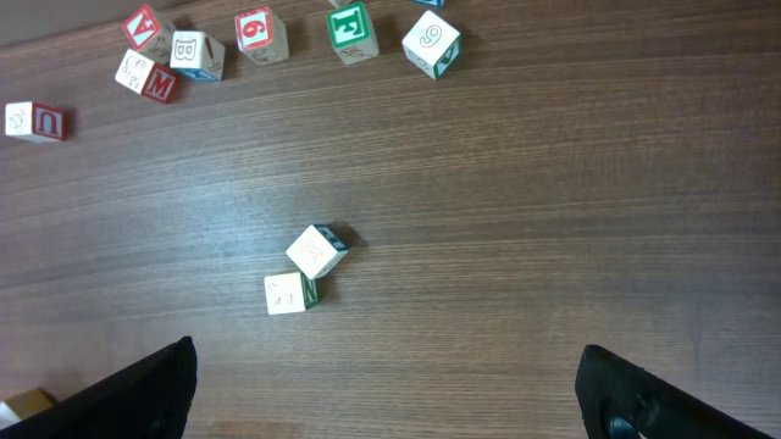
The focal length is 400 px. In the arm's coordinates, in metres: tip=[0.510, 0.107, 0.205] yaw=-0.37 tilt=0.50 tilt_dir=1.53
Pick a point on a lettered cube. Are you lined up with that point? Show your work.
Lettered cube: at (33, 120)
Where the gripper would land: (436, 277)
Offset right in the picture: about -0.359 m
Offset up in the picture: about 0.133 m
Picture right, in the arm's axes = (cos(yaw), sin(yaw)) = (cos(-0.37), sin(-0.37)) = (0.932, -0.362)
Picture up, in the arm's axes = (-sin(yaw), cos(yaw)) = (0.362, 0.932)
Move = offset right * picture right + offset up * picture up = -0.359 * (0.932, -0.362) + 0.133 * (0.362, 0.932) = (-0.286, 0.254) m
New position = tip + move = (0.510, 0.107) + (-0.286, 0.254) = (0.224, 0.361) m
Length of the move = sqrt((-0.286)^2 + 0.254^2) = 0.383 m
Lined up (within 0.02 m)? 0.383 >= 0.02, so no
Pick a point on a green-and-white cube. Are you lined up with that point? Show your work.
Green-and-white cube: at (291, 290)
Where the gripper would land: (436, 277)
Offset right in the picture: about -0.107 m
Offset up in the picture: about -0.010 m
Picture right, in the arm's axes = (cos(yaw), sin(yaw)) = (cos(-0.37), sin(-0.37)) = (0.932, -0.362)
Picture up, in the arm's axes = (-sin(yaw), cos(yaw)) = (0.362, 0.932)
Move = offset right * picture right + offset up * picture up = -0.107 * (0.932, -0.362) + (-0.010) * (0.362, 0.932) = (-0.103, 0.029) m
New position = tip + move = (0.510, 0.107) + (-0.103, 0.029) = (0.407, 0.136) m
Length of the move = sqrt((-0.103)^2 + 0.029^2) = 0.107 m
Lined up (within 0.02 m)? 0.107 >= 0.02, so no
